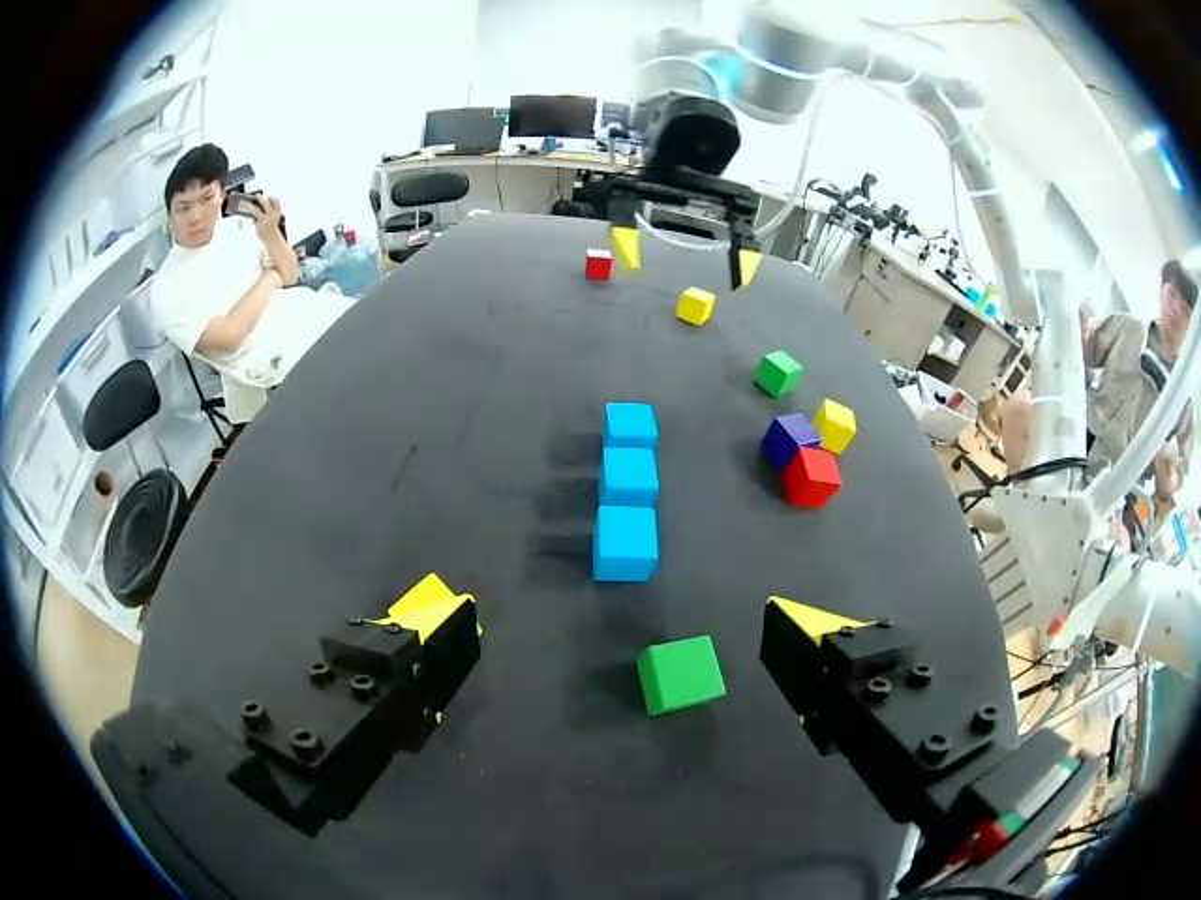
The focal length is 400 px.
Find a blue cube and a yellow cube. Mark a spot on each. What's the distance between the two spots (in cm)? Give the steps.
Blue cube: pixel (623, 542), depth ≈ 19.2 cm
Yellow cube: pixel (836, 420), depth ≈ 28.8 cm
Difference in the image plane ≈ 18.9 cm
Depth difference = 28.8 - 19.2 = 9.6 cm
Straight-line distance = √(difference in the image plane² + depth difference²) = √(18.9² + 9.6²) = 21.2 cm
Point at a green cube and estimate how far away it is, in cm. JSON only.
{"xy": [678, 674], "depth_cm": 15.1}
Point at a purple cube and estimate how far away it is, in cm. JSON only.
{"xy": [790, 432], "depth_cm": 26.8}
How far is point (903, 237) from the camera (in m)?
1.557
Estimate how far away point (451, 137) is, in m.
1.944
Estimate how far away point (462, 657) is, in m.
0.091
